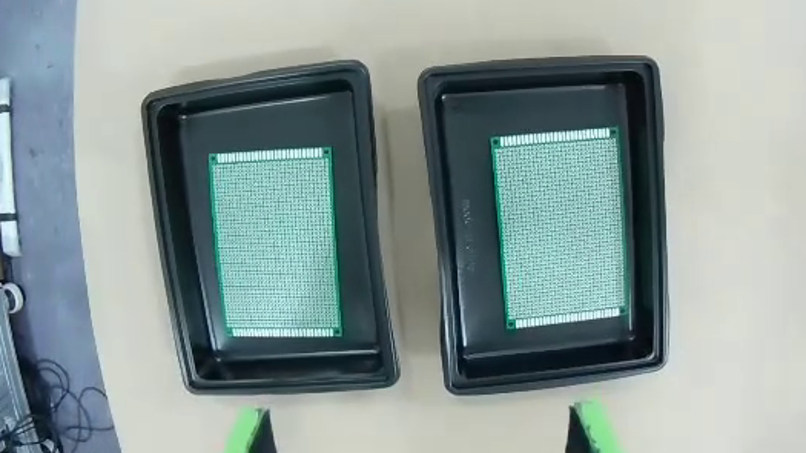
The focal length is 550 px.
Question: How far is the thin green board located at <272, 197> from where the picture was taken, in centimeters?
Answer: From the viewpoint of this photo, the thin green board located at <272, 197> is 33.1 centimeters away.

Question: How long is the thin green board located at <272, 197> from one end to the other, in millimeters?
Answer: End to end, the thin green board located at <272, 197> spans about 118 millimeters.

